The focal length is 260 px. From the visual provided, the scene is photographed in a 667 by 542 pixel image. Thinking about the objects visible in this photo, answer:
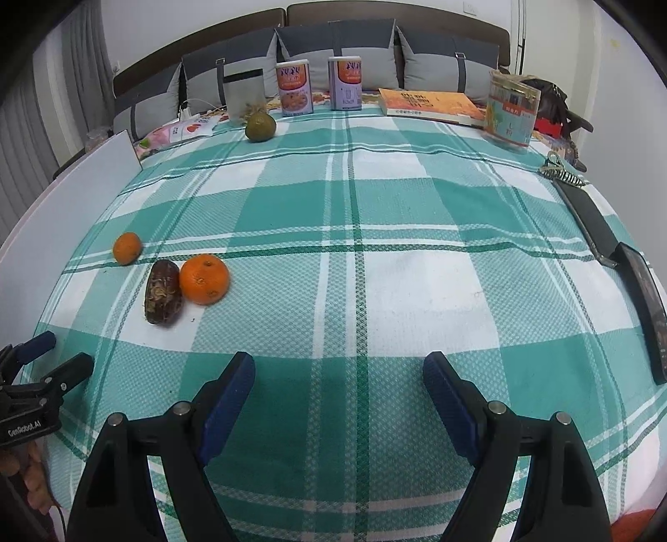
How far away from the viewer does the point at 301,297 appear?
5.93 inches

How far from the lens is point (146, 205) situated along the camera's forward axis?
25.2 cm

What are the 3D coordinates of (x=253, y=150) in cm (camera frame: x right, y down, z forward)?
(-11.8, -19.3, 31.3)

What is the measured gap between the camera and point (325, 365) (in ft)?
0.408

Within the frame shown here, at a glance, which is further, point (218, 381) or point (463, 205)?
point (463, 205)

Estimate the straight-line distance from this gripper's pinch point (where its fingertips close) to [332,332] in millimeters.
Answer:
14

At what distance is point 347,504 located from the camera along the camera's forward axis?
0.081 meters

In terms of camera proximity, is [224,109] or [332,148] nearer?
[332,148]

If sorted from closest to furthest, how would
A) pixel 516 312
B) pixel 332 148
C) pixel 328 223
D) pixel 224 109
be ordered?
pixel 516 312 < pixel 328 223 < pixel 332 148 < pixel 224 109

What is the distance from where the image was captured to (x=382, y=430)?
0.336ft

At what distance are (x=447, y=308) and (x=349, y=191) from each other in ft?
0.452

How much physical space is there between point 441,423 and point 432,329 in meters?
0.052

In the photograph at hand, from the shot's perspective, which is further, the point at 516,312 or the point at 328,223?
the point at 328,223

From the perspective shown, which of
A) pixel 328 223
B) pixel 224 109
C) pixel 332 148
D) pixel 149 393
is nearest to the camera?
pixel 149 393

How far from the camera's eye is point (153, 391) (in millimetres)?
114

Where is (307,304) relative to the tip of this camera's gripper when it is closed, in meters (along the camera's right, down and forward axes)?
(-0.019, -0.026, 0.018)

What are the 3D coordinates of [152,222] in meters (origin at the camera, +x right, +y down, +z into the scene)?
(-0.205, -0.071, 0.224)

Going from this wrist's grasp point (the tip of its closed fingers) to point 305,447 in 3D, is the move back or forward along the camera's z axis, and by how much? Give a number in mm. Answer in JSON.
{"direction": "back", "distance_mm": 31}

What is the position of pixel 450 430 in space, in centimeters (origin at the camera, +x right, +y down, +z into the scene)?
(4.2, 5.4, 7.8)

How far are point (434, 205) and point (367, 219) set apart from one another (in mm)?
63

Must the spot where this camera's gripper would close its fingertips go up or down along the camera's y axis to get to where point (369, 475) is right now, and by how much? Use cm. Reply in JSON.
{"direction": "down", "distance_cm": 4.5}

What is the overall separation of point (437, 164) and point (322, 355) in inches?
9.77

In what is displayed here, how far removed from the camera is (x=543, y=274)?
0.150 m

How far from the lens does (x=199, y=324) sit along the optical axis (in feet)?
0.468

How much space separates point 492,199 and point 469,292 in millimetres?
128

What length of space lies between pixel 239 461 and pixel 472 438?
0.100m

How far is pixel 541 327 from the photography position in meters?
0.125
